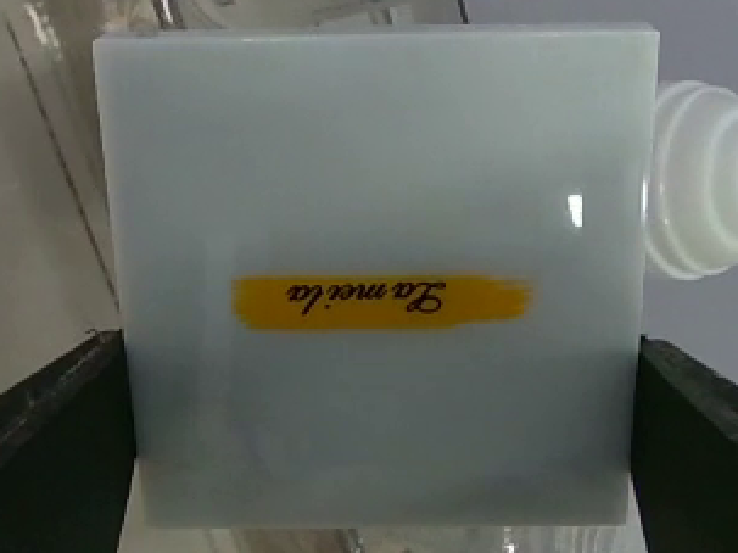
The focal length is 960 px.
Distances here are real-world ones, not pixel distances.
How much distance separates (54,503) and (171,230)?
0.125 ft

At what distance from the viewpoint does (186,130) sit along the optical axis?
4.93 inches

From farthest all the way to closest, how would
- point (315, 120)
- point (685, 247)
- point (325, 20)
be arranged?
1. point (325, 20)
2. point (685, 247)
3. point (315, 120)

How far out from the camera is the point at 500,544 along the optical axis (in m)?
0.212

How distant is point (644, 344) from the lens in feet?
0.453

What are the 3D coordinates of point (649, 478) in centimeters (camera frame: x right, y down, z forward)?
(3.9, 2.8, 13.3)

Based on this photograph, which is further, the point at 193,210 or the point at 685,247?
the point at 685,247

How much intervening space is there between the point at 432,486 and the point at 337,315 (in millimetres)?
30

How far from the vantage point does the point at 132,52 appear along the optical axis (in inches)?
4.82

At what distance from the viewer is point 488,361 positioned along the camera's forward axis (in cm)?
13.5

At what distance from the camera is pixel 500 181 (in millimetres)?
127

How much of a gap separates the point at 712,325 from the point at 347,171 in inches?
9.08

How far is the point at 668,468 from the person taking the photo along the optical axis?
12.3 centimetres

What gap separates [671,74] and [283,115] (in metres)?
0.202

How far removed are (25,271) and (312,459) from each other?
0.401 feet

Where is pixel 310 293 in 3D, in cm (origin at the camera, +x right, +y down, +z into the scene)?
(-0.8, 0.2, 13.2)

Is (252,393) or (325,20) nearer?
(252,393)

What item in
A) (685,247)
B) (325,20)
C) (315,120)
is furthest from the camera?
(325,20)

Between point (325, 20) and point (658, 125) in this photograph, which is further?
point (325, 20)

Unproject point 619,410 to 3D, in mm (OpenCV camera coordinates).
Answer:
(36, 19, 137)

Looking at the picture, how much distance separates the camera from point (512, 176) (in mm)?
127

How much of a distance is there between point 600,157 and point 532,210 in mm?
11

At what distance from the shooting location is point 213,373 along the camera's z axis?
0.446 feet
